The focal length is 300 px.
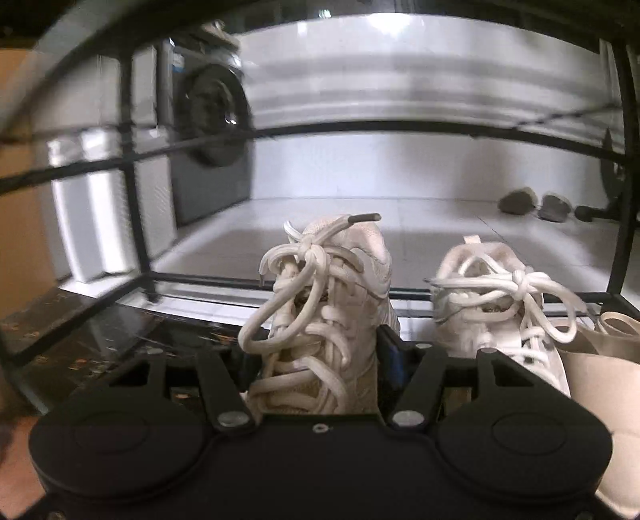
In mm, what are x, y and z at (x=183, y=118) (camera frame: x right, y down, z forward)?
(-516, -531, 932)

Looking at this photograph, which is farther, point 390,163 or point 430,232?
point 390,163

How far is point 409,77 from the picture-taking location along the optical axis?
114.2cm

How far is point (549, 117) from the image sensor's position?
97.1cm

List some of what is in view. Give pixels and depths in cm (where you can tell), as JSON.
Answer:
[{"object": "white lace-up sneaker", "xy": [328, 312]}, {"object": "black shoe rack", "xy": [280, 130], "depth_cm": 31.0}, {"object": "washing machine", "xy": [212, 116], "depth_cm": 113.4}, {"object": "beige shoe", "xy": [600, 360]}]

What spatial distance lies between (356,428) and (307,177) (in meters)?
1.452

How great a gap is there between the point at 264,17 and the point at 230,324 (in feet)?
5.489

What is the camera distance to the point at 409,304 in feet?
1.402

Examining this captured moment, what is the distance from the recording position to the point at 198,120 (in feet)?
3.327

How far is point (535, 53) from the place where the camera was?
90.4 cm

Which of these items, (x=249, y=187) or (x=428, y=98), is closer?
(x=428, y=98)

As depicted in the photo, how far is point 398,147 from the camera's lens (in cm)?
127.7

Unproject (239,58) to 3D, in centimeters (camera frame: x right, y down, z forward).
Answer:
(-44.3, -108.8, 128.5)

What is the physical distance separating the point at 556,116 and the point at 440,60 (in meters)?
0.624

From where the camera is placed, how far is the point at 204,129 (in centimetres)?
106.7

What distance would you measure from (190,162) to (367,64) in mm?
909

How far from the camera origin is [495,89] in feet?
3.435

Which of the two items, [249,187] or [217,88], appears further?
[249,187]
